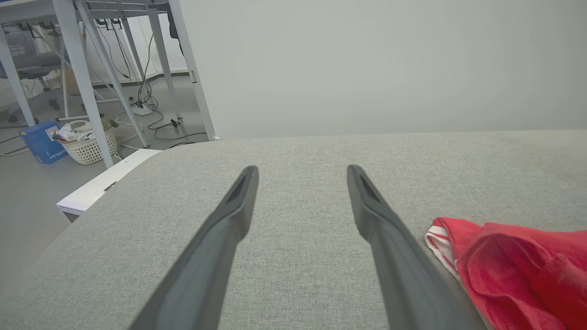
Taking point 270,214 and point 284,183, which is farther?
point 284,183

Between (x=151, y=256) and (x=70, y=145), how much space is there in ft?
4.53

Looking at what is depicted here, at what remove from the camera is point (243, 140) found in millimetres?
473

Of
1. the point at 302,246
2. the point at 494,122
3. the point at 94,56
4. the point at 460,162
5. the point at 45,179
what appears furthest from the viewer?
the point at 94,56

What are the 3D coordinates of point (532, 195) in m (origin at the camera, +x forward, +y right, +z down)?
(0.262, 0.294, 0.047)

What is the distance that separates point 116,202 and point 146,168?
0.315 ft

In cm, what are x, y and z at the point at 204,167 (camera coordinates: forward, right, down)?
(38.0, -15.1, 1.7)

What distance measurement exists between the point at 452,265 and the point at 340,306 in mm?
110

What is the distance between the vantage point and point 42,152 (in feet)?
4.07

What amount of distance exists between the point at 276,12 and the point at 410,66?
0.36 m

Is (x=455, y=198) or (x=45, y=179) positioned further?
(x=45, y=179)

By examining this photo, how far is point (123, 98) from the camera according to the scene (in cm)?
117.2

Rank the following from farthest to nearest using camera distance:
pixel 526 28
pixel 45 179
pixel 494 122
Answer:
pixel 45 179
pixel 494 122
pixel 526 28

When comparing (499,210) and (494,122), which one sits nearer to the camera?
(499,210)

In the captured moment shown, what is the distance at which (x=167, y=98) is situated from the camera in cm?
207.5

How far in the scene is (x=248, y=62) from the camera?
611mm

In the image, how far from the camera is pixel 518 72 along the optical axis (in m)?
0.54

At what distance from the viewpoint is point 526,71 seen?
535 mm

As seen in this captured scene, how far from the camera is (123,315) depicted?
0.19 meters

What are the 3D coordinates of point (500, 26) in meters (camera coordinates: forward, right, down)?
(0.492, 0.481, -0.304)

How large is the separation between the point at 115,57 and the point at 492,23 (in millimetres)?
2859

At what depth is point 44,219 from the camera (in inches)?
35.08

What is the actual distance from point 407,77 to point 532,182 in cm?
38.8
